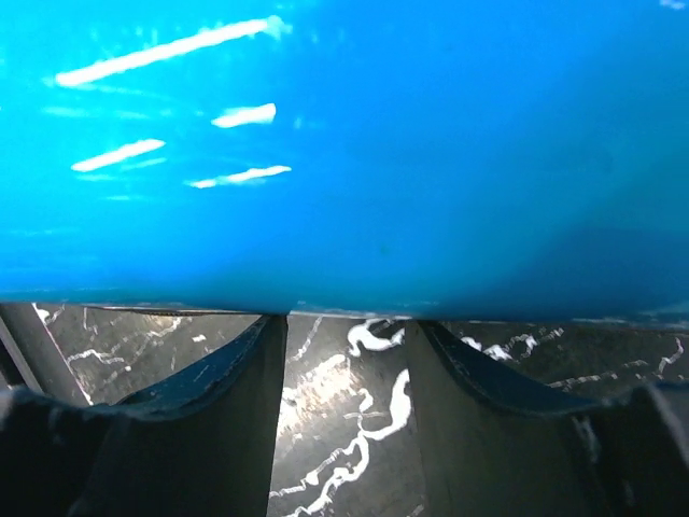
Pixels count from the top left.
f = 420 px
Which has the larger depth value, the spot at pixel x=489, y=362 or the spot at pixel x=427, y=236? Answer in JSON. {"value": "spot at pixel x=489, y=362"}
How much distance lies between the spot at pixel x=452, y=297 and the spot at pixel x=417, y=299, point to point? Give it in cm. Answer in JSON. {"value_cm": 0.7}
Please estimate how far the spot at pixel x=122, y=223 lies from the spot at pixel x=172, y=397. Give it in cm. Answer in JSON. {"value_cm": 3.1}
Find the distance between the spot at pixel x=427, y=236 and the spot at pixel x=516, y=163. Give it in cm. Answer in JSON. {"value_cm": 1.8}
